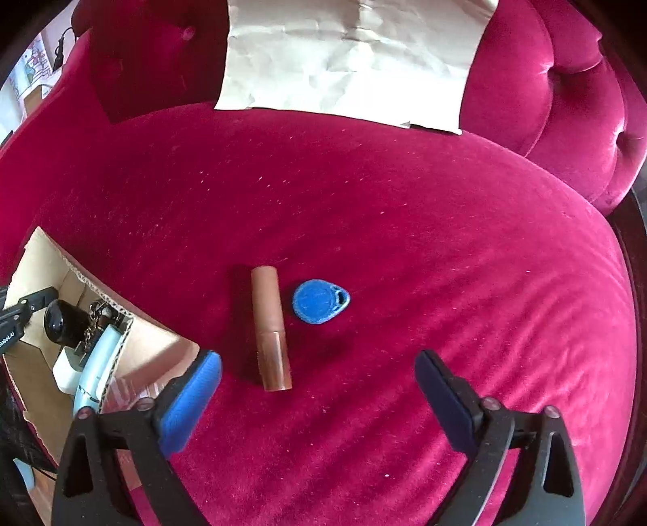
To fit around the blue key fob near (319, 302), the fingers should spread 3 cm.
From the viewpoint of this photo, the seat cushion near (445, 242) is 17 cm away.
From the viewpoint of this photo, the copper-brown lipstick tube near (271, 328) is 13 cm away.
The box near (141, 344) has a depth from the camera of 9 cm.
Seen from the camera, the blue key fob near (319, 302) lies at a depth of 15 cm.
